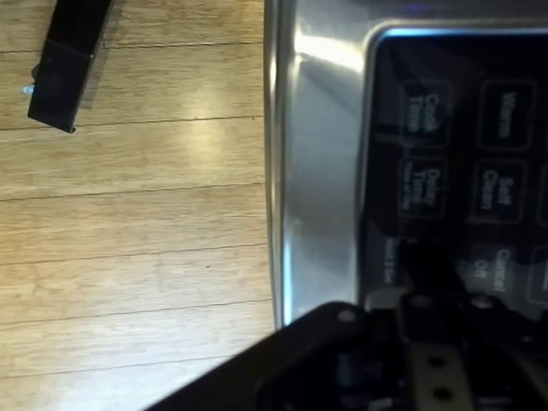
**What's the spatial distance between the point at (438, 209) and the Delay Time button at (422, 187)? I need it in centimetres. A rough figure will do. If something is missing from the image, reply none.**
1

**Which of these is closer to the viewer: the Cook Time button or the point at (22, 213)? If something is missing from the image, reply none.**
Cook Time button

